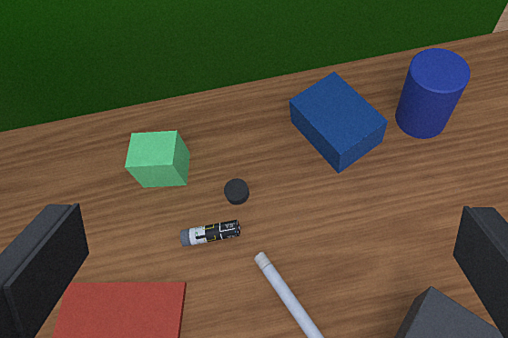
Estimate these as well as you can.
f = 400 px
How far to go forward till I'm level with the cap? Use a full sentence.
In the pointing direction, the distance still to close between the jaws and the cap is 216 mm.
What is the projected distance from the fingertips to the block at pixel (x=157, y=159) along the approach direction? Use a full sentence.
The block at pixel (x=157, y=159) lies ahead of the gripper tips, along the gripper axis, by 215 mm.
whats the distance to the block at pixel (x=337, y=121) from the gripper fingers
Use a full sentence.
The Euclidean distance from the gripper fingertips to the block at pixel (x=337, y=121) is 250 mm.
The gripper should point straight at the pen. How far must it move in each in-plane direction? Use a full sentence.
For a straight-on approach to the pen, shift the end effector 12 mm right and 170 mm down.
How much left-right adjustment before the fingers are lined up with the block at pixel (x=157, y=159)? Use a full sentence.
Centering the tool tip on the block at pixel (x=157, y=159) calls for a sideways translation of 102 mm left.
